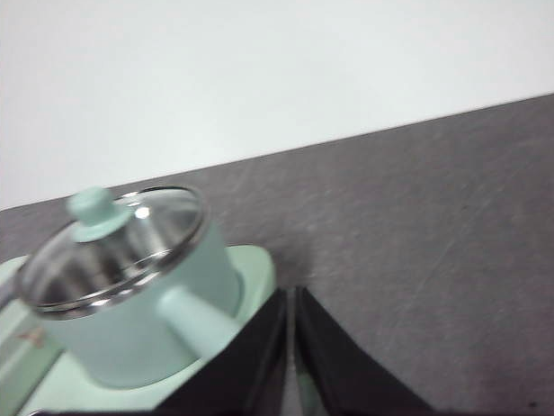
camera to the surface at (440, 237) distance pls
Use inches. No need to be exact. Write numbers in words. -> Seventeen inches
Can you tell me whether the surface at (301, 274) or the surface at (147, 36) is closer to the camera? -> The surface at (301, 274)
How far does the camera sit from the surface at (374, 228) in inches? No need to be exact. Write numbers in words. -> Nineteen inches
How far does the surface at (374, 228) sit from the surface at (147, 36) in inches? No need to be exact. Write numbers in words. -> Twenty-one inches
